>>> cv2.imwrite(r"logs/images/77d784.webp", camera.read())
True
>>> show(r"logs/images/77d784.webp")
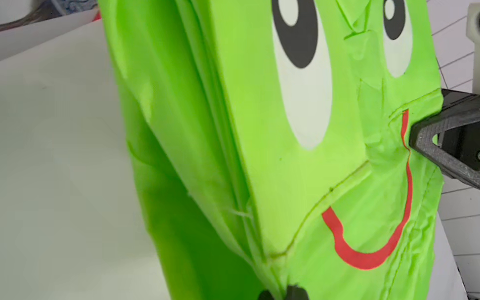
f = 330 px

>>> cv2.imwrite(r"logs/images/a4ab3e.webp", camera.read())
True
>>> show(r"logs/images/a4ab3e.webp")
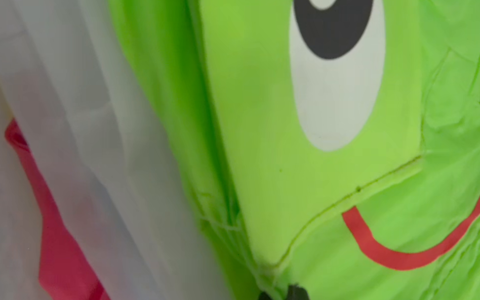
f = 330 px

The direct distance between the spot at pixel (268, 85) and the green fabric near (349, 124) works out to 3.5 cm.
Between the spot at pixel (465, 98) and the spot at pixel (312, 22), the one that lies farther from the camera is the spot at pixel (465, 98).
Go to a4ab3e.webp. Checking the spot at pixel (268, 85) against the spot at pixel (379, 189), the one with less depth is the spot at pixel (268, 85).
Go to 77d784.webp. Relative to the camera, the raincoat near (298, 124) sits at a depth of 10.8 cm.
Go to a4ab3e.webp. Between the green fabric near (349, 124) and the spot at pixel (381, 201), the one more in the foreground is the green fabric near (349, 124).
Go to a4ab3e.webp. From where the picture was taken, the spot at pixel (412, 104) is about 11.9 cm away.
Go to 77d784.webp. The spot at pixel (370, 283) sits 14.8 cm from the camera.
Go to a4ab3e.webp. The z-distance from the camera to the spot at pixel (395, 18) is 10.4 cm.
